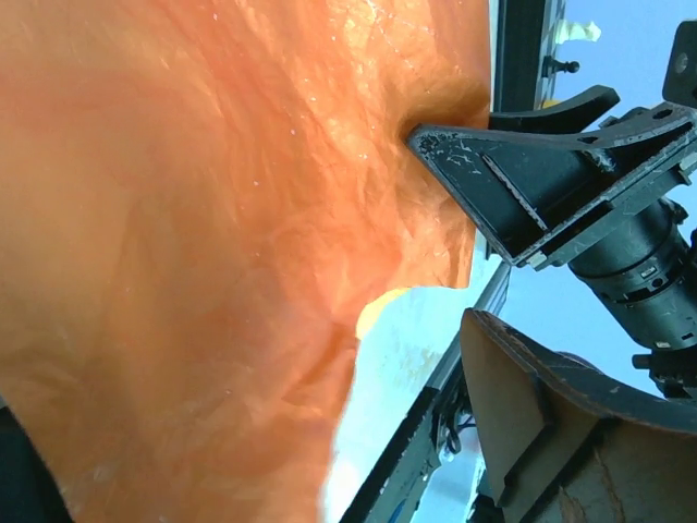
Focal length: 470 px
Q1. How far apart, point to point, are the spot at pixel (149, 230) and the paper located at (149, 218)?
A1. 0.3 cm.

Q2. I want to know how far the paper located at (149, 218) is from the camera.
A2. 12.6 cm.

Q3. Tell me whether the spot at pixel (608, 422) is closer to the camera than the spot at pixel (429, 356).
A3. Yes.

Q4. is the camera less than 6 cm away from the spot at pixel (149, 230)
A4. No.

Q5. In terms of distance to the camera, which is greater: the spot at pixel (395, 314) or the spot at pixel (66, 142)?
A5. The spot at pixel (395, 314).

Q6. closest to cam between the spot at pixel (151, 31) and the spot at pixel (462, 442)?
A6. The spot at pixel (151, 31).

